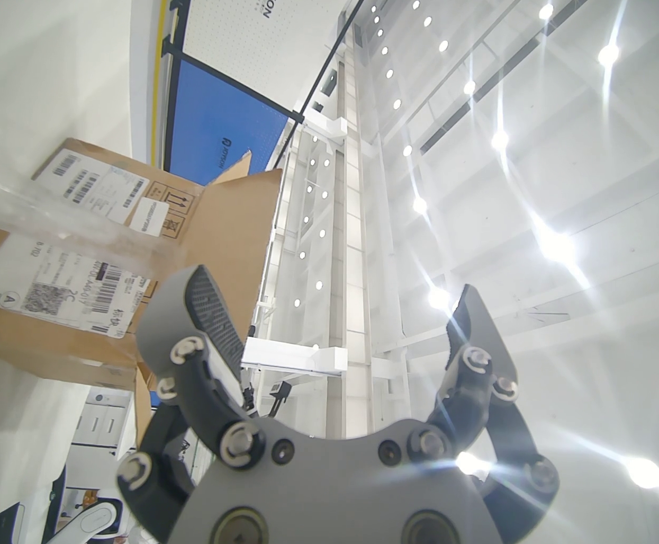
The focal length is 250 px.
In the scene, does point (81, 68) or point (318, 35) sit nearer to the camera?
point (81, 68)

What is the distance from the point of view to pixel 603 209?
8.803 ft

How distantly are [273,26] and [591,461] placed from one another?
505.5 cm

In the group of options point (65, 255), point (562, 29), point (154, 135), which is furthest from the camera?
point (562, 29)

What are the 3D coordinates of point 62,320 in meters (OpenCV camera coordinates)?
(-0.233, 0.042, 0.211)

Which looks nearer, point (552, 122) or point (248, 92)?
point (248, 92)

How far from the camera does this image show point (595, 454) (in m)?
2.336

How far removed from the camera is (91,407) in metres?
2.210

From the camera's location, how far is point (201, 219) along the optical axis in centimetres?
29.6

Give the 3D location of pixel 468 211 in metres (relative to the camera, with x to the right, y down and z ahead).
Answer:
(2.259, -0.996, 4.046)

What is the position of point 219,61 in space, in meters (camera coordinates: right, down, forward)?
(-0.853, -1.622, 1.885)

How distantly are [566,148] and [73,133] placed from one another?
4630 millimetres

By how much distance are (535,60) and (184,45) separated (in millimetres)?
4603

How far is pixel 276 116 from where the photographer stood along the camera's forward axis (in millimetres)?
2234

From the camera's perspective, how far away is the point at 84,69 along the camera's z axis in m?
0.253

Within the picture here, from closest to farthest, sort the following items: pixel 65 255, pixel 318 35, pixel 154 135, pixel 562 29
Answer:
pixel 65 255 < pixel 318 35 < pixel 154 135 < pixel 562 29

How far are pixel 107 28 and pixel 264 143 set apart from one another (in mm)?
2463

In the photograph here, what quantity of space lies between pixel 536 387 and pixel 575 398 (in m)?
0.413

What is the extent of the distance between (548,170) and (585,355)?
242.9 centimetres

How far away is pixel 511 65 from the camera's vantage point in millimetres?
3627

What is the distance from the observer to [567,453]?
2549mm

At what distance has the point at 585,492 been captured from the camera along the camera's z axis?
2284 mm

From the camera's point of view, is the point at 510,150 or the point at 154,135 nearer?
the point at 154,135
